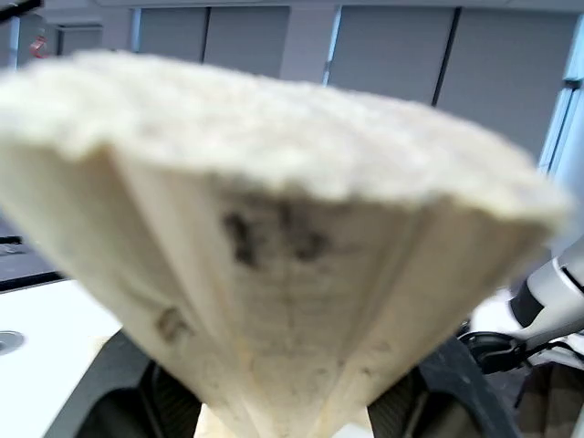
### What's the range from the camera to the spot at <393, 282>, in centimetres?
About 3cm

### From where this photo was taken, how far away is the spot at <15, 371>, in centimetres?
About 29cm

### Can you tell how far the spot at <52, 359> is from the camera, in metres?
About 0.32m

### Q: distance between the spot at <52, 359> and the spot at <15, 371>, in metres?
About 0.03m

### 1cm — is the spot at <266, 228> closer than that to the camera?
No

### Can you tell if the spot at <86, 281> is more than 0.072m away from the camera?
No

